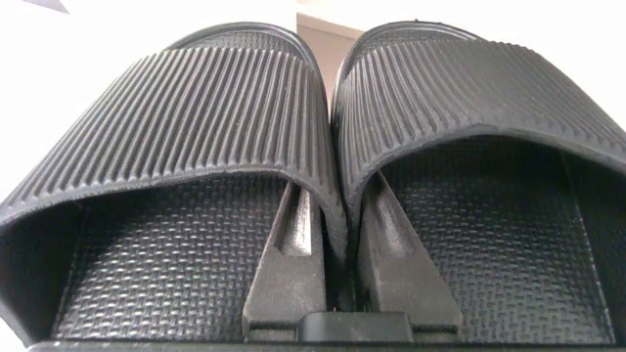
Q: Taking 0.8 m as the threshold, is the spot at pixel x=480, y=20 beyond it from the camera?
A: no
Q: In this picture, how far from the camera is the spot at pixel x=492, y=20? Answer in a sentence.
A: The spot at pixel x=492, y=20 appears at a camera distance of 0.383 m.
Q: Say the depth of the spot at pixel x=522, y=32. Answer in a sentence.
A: The spot at pixel x=522, y=32 appears at a camera distance of 0.371 m.
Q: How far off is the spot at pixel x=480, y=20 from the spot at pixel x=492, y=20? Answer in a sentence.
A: The 3D distance between the spot at pixel x=492, y=20 and the spot at pixel x=480, y=20 comes to 0.014 m.
